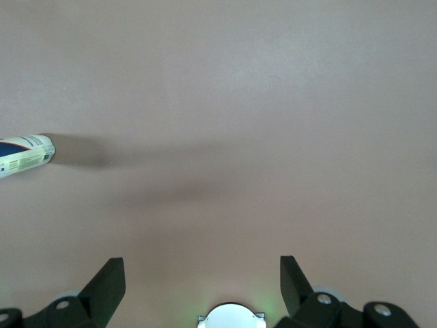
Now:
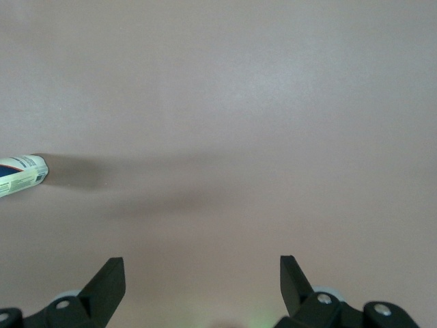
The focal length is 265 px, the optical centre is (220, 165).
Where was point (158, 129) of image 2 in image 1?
[161, 107]
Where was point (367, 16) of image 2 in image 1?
out of view
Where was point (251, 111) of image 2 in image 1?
[254, 88]
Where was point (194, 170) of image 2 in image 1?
[198, 148]
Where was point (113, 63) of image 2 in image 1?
[115, 41]
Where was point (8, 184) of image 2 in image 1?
[17, 161]
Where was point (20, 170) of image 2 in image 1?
[28, 148]
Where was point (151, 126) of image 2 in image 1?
[155, 104]
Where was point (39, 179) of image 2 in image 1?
[47, 158]
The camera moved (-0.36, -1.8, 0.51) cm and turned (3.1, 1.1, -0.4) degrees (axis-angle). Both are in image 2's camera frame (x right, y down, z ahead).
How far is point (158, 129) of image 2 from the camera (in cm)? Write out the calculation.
In image 1: (161, 107)
Lens distortion: small
Corrected for the turn = (161, 107) rotated by (-3.1, -1.1, 0.4) degrees = (157, 121)
Disparity in y = 121 − 129 = -8 px, too small to triangulate
Depth by eye ≈ 60.3 cm
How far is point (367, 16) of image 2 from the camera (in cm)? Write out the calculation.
In image 1: out of view, so can't triangulate
Depth by eye ≈ 54.5 cm
